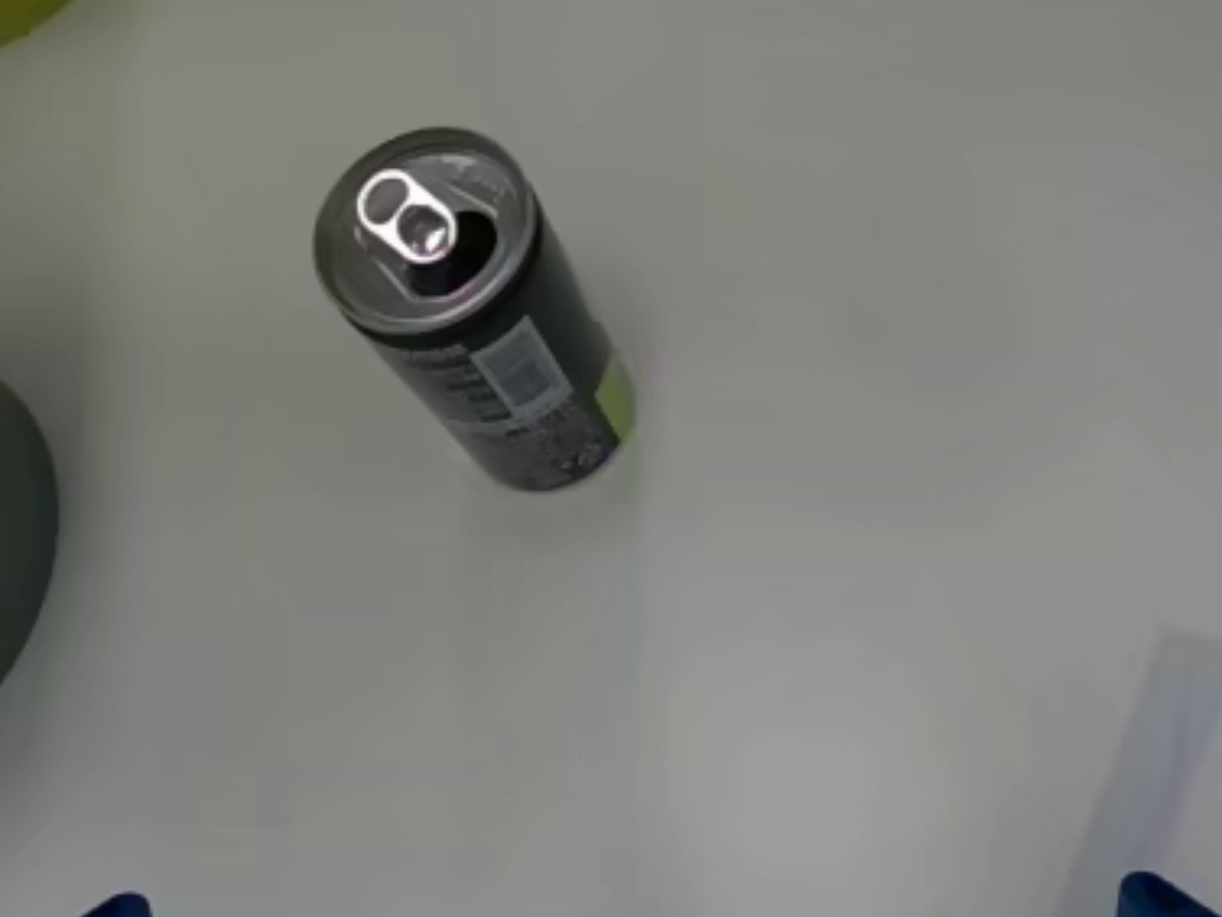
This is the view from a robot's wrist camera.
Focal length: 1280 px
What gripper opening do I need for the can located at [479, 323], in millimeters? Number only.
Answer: 48
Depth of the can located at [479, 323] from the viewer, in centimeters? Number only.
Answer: 28.5
